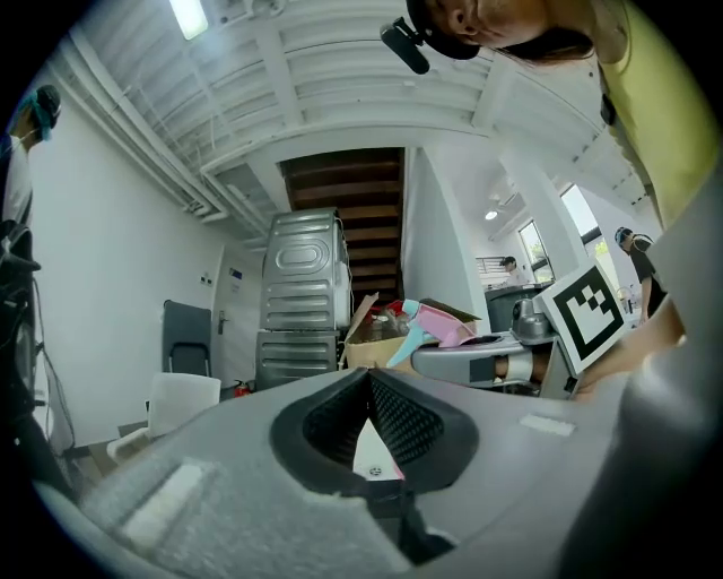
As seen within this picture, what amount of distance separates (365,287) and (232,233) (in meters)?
2.28

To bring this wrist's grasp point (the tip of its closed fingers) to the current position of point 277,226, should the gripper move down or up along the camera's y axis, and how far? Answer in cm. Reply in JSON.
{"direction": "up", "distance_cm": 47.6}

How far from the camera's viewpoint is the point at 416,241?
6.120 ft

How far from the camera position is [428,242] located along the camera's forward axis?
148.5 cm

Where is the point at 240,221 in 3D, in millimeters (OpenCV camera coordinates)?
(-1703, -912, 1967)

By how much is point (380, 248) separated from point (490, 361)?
2136 millimetres

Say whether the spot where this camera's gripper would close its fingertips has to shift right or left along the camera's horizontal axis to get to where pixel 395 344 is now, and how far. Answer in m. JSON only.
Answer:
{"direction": "right", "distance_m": 0.115}

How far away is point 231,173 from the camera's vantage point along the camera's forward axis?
1.38 meters

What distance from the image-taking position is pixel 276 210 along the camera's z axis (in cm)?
217.5

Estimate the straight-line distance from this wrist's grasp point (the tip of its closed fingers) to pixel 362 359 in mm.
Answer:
567

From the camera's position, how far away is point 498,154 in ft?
3.84

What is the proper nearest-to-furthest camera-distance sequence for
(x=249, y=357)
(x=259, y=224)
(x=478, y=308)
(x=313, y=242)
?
(x=478, y=308) → (x=313, y=242) → (x=259, y=224) → (x=249, y=357)

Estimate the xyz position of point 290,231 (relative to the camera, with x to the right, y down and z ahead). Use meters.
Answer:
(-0.492, -0.378, 1.072)

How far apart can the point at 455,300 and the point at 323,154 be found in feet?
6.13

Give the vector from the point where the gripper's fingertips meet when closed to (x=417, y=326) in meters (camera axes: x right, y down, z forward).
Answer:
(0.053, -0.009, 0.076)

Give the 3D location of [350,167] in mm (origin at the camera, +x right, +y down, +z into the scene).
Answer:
(-127, -1171, 1474)

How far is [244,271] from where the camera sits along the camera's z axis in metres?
2.53

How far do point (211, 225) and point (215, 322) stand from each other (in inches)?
52.67

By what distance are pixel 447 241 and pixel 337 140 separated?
4.001 ft

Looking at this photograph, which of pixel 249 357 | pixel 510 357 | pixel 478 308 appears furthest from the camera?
pixel 249 357

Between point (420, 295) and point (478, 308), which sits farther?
point (420, 295)

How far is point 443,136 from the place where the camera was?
43.60 inches

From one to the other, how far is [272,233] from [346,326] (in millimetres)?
803

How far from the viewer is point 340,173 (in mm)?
1531

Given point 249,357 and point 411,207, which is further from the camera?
point 249,357

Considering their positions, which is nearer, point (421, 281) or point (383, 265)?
point (421, 281)

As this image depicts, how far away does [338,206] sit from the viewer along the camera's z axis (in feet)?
5.96
